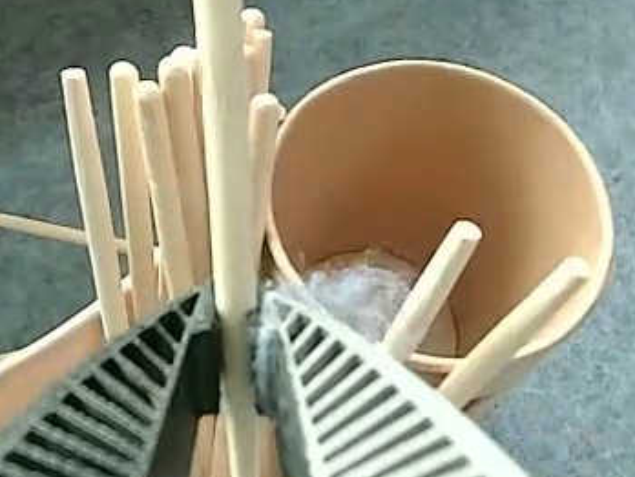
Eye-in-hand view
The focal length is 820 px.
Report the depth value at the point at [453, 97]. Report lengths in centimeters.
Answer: Close to 19.5cm.
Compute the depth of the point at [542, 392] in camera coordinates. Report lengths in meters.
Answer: Estimated at 0.350m.
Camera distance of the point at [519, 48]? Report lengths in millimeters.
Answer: 441mm from the camera.
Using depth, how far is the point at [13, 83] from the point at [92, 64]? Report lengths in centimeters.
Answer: Straight line: 4.0cm.
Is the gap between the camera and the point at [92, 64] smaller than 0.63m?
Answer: yes
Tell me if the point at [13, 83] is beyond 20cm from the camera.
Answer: yes
